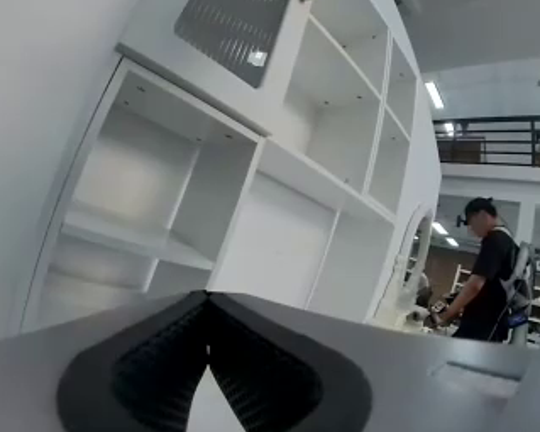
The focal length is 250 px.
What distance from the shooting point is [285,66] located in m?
0.429

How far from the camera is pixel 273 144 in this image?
47.7cm

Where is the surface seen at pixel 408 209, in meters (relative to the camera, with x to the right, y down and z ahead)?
(0.943, -0.023, 1.716)

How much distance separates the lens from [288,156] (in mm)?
524

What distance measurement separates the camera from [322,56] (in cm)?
60.7

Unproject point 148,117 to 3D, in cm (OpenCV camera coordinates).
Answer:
(-26.1, -21.1, 48.1)

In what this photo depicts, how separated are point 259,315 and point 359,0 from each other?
3.179 feet

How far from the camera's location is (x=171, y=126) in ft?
1.639

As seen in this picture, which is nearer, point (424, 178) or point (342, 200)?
point (342, 200)

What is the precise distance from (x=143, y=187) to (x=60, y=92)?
0.934 feet

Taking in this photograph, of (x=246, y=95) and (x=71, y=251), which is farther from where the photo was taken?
(x=71, y=251)

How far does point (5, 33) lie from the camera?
0.831 feet

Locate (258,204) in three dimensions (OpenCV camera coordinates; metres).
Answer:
(-0.036, -0.036, 0.795)

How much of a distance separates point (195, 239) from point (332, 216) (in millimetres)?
707

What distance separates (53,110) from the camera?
37.4 centimetres

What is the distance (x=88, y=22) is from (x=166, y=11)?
11.87 inches

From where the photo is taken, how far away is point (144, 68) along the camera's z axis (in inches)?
10.91

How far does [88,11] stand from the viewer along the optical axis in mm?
355

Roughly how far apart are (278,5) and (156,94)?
303 millimetres

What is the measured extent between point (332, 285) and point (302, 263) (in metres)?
0.157

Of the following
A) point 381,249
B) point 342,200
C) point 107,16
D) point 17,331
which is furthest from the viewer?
point 381,249

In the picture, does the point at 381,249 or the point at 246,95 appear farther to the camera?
the point at 381,249

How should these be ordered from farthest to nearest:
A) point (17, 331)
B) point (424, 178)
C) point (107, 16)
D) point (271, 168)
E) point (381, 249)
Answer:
point (424, 178) → point (381, 249) → point (271, 168) → point (107, 16) → point (17, 331)
